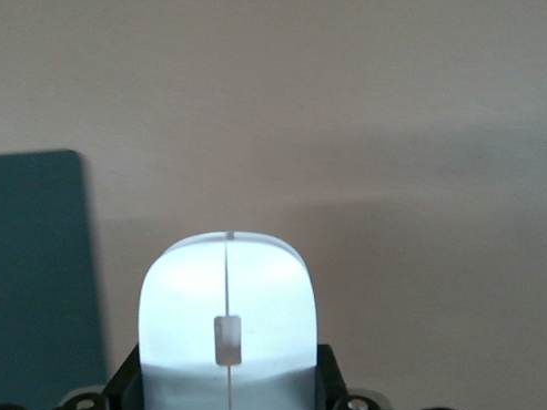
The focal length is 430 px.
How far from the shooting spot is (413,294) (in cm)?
27.9

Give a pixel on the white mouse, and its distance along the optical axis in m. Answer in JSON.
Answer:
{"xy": [230, 345], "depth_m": 0.137}

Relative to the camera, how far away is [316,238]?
27.4cm

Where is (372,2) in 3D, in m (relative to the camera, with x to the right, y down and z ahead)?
(0.059, -0.121, 0.262)

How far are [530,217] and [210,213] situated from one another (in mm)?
204

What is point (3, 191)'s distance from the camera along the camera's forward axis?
0.262 meters

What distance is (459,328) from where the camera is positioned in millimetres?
283

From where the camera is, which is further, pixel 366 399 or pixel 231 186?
pixel 231 186

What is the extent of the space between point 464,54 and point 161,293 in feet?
0.765

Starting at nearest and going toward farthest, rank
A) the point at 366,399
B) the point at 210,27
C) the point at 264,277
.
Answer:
the point at 366,399 → the point at 264,277 → the point at 210,27

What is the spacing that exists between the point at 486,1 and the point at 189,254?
0.244 m

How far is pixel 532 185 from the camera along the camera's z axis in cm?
27.6

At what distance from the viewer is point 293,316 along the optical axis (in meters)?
0.139

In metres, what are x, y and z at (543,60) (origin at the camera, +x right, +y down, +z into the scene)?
(0.165, -0.088, 0.268)

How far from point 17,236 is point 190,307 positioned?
0.616ft

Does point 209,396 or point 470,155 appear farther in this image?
point 470,155

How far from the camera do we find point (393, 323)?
11.05 inches

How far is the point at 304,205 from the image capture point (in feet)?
0.891
